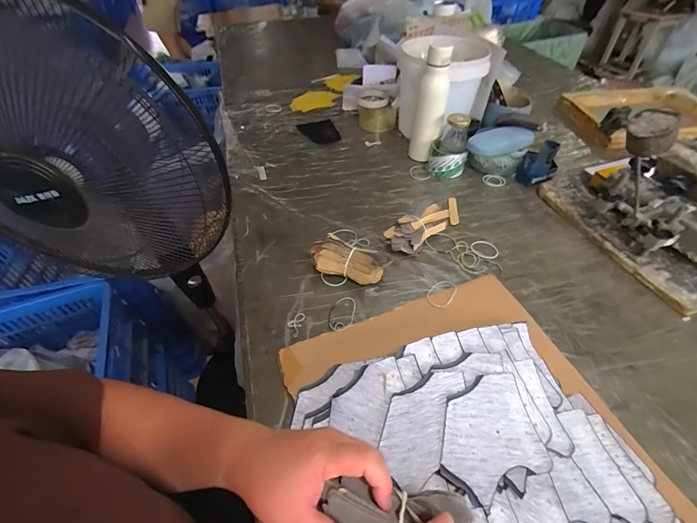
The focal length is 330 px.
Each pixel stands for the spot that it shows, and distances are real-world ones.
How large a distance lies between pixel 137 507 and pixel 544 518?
1.099 ft

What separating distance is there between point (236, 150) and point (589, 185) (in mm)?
802

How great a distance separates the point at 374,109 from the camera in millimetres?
891

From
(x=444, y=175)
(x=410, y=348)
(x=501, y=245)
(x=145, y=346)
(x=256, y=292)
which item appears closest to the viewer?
(x=410, y=348)

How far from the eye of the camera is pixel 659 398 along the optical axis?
0.425 m

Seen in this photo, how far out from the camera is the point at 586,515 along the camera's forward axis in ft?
1.018

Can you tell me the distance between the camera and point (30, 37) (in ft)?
1.150

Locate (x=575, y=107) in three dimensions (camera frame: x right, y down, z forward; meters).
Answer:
(0.630, -0.426, 0.926)

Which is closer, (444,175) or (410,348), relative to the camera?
(410,348)

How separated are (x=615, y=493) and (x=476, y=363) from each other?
0.550 feet

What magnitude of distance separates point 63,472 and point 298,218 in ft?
1.690

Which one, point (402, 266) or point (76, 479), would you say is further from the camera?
point (402, 266)

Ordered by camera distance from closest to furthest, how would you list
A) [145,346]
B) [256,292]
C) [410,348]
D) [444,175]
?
1. [410,348]
2. [256,292]
3. [444,175]
4. [145,346]

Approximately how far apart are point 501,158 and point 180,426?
751mm

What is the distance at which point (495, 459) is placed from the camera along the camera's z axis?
33.9 centimetres

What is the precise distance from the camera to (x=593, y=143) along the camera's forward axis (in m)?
0.851

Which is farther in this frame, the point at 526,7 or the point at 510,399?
the point at 526,7

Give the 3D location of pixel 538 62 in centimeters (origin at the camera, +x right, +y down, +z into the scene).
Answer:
(70.0, -73.2, 122.9)

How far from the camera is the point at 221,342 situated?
1.047 metres

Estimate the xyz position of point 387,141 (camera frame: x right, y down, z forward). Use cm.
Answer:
(10.4, -31.7, 88.1)

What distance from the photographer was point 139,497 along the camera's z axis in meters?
0.221

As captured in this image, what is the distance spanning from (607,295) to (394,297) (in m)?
0.343

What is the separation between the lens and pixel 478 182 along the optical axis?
2.476ft
